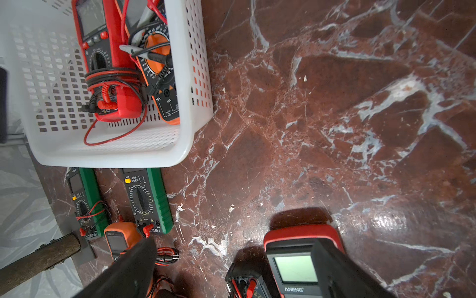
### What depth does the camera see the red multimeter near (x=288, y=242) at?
20.0cm.

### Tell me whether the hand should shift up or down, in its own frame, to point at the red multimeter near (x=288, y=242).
Down.

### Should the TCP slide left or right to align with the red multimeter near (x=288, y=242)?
Right.

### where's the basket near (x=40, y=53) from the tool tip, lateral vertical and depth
33.3cm to the left / 9.8cm up / 26.2cm forward.

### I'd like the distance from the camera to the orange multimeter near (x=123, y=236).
33.3cm.

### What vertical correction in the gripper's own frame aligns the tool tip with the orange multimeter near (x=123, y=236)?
20.4cm down.

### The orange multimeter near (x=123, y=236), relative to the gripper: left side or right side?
Left.

